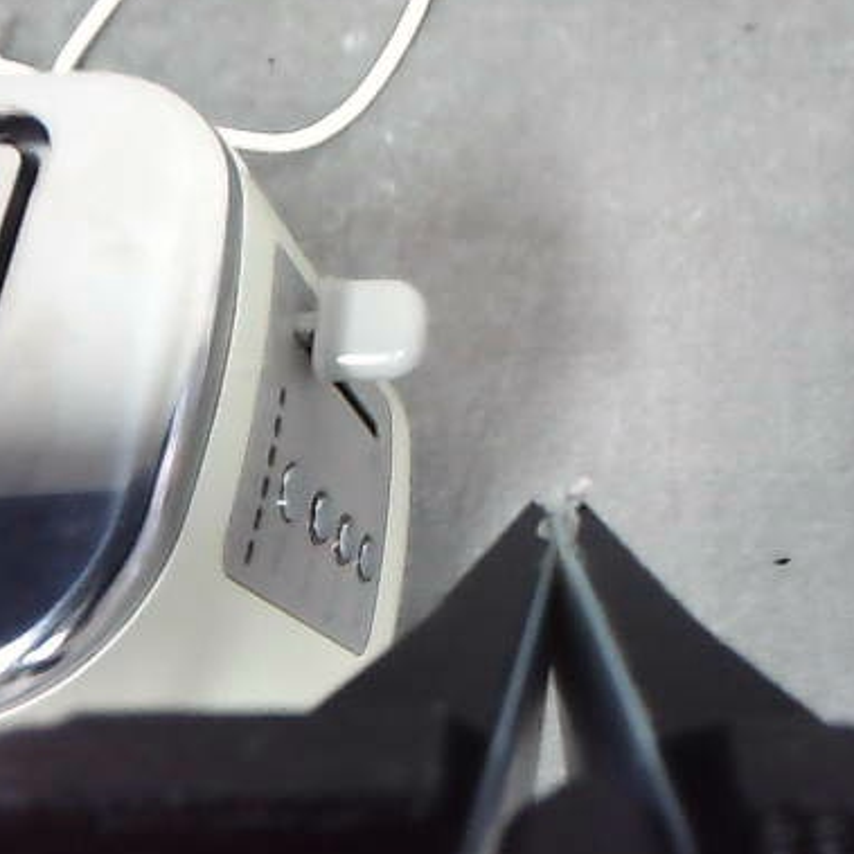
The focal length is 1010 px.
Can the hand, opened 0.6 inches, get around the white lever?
no
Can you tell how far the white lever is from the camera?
10.3 inches
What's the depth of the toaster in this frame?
8.0 inches
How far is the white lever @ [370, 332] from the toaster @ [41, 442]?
3.2 inches
